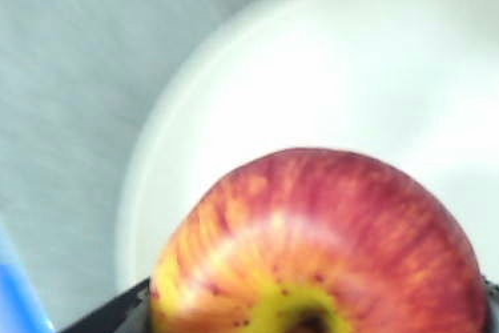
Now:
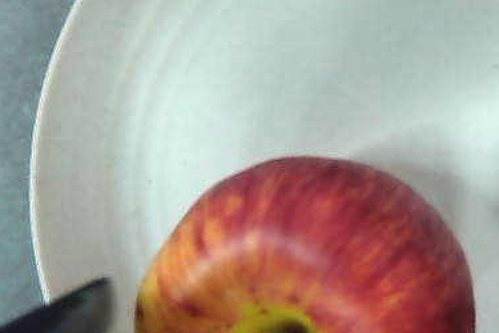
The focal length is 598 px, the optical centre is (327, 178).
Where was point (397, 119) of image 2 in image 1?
hidden
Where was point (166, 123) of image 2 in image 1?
hidden
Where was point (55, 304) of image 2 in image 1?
on the gripper
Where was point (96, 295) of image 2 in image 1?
on the gripper
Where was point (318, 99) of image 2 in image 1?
hidden
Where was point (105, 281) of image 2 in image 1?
on the gripper
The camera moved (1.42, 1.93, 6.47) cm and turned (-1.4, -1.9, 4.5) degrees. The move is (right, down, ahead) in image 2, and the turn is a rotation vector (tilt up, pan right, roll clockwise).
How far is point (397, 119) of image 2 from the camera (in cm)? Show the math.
Match in image 1: hidden, so can't triangulate
Estimated depth: about 17.2 cm
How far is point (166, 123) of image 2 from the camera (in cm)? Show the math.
Match in image 1: hidden, so can't triangulate
Estimated depth: about 18.0 cm
